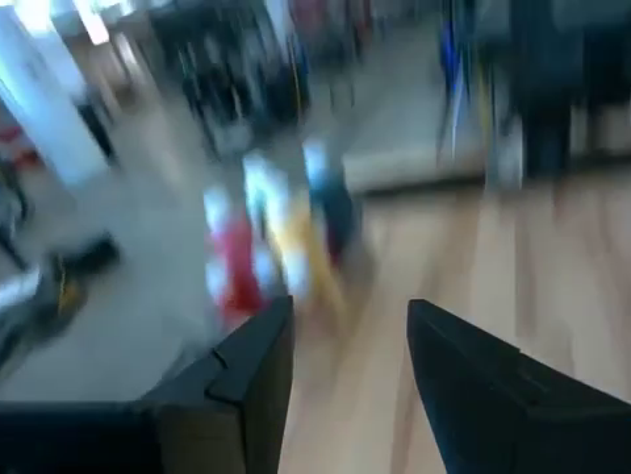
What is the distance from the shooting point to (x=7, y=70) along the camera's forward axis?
3.846 meters

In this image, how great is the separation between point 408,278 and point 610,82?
352 mm

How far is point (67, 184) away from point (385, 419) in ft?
15.884

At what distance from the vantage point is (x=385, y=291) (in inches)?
19.90

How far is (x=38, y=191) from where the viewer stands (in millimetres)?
4265

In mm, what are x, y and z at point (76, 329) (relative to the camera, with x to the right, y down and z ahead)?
(-1371, 533, 2415)

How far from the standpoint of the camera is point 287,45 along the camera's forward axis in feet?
13.990

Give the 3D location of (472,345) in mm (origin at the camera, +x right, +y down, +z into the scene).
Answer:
(29, 20, 78)

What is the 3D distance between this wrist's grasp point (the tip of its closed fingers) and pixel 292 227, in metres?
0.322

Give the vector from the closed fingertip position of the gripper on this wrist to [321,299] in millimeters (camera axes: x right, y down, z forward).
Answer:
(-3, 45, 332)

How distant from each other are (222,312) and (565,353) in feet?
1.119

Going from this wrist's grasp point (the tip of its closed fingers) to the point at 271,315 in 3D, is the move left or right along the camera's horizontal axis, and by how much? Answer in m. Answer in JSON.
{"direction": "left", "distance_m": 0.019}

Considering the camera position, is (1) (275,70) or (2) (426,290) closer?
(2) (426,290)

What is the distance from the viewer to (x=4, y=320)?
263.5cm

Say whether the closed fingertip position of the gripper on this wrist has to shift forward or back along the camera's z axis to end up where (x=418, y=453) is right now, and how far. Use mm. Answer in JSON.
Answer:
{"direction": "forward", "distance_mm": 217}

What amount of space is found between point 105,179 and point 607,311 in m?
5.153

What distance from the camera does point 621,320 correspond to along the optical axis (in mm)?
365

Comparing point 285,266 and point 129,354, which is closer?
point 285,266

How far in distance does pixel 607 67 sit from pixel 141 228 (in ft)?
11.273

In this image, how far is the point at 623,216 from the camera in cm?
47.3

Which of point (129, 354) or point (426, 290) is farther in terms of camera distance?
point (129, 354)

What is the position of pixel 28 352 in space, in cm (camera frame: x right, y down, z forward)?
(-162.9, 65.2, 237.4)

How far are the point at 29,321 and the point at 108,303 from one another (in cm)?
59.7

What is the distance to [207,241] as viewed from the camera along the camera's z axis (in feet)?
9.337

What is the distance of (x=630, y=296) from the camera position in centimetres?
38.2

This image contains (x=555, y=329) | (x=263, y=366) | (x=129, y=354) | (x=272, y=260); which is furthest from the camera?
(x=129, y=354)

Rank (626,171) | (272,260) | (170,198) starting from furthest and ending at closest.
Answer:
(170,198)
(626,171)
(272,260)
